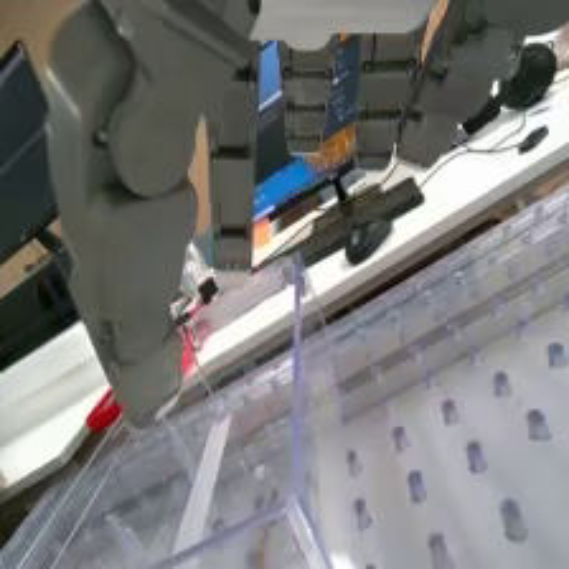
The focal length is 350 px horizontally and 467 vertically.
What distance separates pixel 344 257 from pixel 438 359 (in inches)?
19.09

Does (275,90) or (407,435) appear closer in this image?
(407,435)

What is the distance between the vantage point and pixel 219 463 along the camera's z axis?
22.7 centimetres

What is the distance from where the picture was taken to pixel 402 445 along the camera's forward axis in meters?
0.16

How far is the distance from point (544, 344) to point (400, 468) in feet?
0.27

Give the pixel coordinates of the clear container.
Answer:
[301, 420]

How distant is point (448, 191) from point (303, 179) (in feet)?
1.30

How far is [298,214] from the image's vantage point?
1.23m

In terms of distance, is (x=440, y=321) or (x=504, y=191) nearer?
(x=440, y=321)

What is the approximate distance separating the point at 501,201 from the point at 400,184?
27.4 centimetres

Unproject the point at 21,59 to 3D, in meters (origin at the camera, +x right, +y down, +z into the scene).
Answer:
(-0.702, -0.444, 0.910)

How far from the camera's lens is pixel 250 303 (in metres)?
0.27

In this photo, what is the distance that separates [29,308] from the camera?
0.93 meters

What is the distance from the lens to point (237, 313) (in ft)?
0.88

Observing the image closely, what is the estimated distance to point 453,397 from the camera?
0.16 m

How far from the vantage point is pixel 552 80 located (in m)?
0.77

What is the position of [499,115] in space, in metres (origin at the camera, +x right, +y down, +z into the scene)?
(0.539, -0.323, 0.882)

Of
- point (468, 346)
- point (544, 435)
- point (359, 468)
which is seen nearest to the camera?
point (544, 435)
